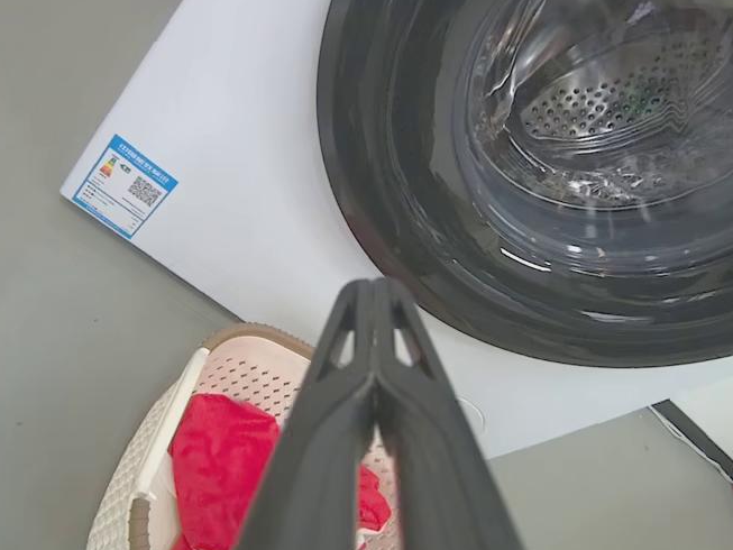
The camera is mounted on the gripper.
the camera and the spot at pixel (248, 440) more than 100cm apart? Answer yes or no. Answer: no
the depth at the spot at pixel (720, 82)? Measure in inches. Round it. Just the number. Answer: 18
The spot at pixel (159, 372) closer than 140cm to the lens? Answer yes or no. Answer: yes
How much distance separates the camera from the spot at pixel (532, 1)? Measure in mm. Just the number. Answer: 407
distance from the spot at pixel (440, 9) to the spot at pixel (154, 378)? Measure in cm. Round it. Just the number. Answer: 43
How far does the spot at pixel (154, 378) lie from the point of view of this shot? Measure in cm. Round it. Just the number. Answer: 56
